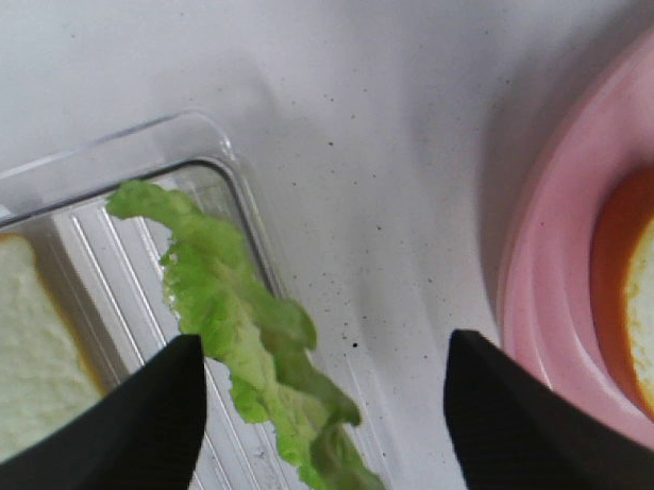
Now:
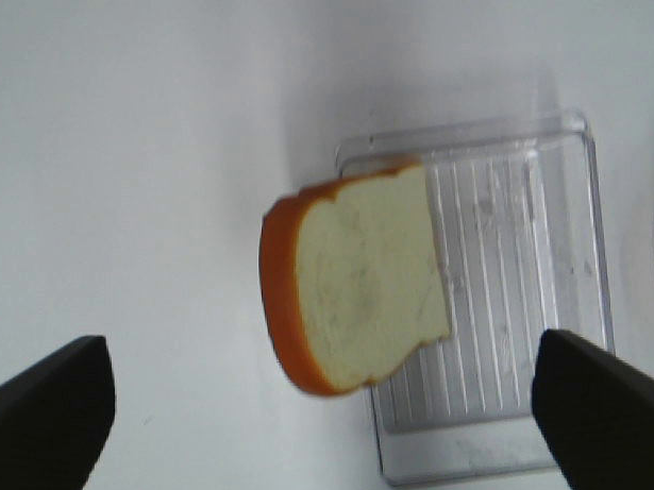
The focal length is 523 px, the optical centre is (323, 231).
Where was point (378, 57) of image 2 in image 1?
out of view
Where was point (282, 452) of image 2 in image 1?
out of view
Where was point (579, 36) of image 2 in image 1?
out of view
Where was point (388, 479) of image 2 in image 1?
out of view
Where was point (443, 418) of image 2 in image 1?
out of view
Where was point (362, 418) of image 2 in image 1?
out of view
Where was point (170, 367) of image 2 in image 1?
out of view
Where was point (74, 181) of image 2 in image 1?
out of view
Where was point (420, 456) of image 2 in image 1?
out of view
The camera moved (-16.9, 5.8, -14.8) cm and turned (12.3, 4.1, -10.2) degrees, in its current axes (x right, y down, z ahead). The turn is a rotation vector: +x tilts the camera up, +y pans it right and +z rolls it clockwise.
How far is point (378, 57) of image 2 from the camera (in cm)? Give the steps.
In image 1: out of view, so can't triangulate
Depth: about 31.6 cm
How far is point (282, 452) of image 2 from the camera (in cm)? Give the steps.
In image 1: out of view, so can't triangulate
Depth: about 33.4 cm
